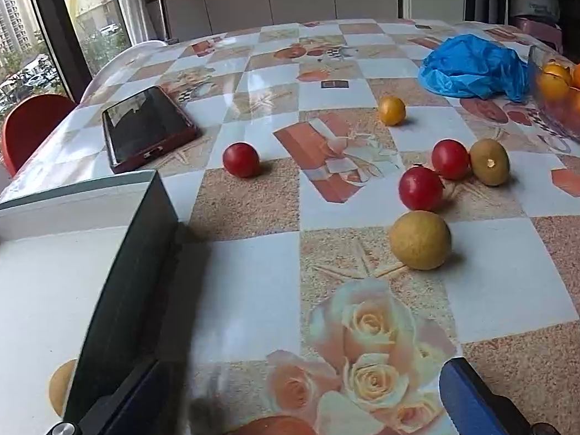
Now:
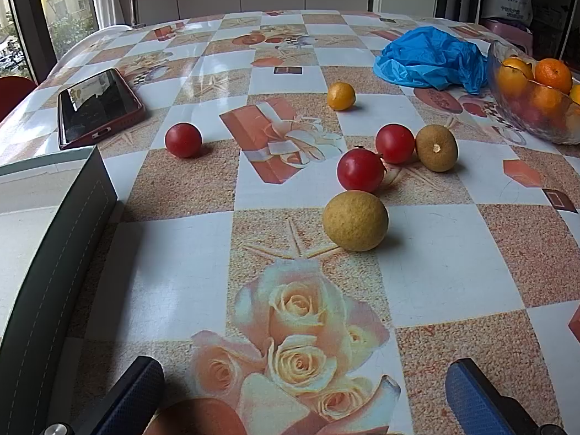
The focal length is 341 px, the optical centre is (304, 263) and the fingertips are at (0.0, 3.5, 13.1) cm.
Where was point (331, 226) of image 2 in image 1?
[400, 247]
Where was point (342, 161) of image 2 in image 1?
[403, 179]
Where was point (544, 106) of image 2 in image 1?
out of view
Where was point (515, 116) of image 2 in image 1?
[558, 123]
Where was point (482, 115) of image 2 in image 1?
[527, 123]
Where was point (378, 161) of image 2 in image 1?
[437, 179]
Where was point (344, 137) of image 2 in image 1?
[399, 153]
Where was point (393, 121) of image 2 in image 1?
[446, 135]
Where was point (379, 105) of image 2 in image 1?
[429, 118]
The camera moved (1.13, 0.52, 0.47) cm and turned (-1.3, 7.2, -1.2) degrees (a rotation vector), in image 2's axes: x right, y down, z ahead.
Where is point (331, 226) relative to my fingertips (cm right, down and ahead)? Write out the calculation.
Same point in image 1: (400, 247)
Lens distortion: too large to triangulate
Depth: about 13.7 cm
Right of the camera = (x - centre x) * depth / focal length = (331 - 304) * 13.7 / 341 = 1.1 cm
Down from the camera = (y - centre y) * depth / focal length = (226 - 263) * 13.7 / 341 = -1.5 cm
From the fingertips = (right, down, depth) - fingertips = (1.1, -1.5, 13.7) - (0.0, 3.5, 13.1) = (1.1, -5.0, 0.6) cm
Between the fingers? no
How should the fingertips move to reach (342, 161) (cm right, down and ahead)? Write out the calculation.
Same point in image 1: (403, 179)
Lens distortion: too large to triangulate
Depth: about 16.2 cm
Right of the camera: about 1.9 cm
Down from the camera: about -5.0 cm
From the fingertips = (right, down, depth) - fingertips = (1.9, -5.0, 16.2) - (0.0, 3.5, 13.1) = (1.9, -8.5, 3.1) cm
Between the fingers? no
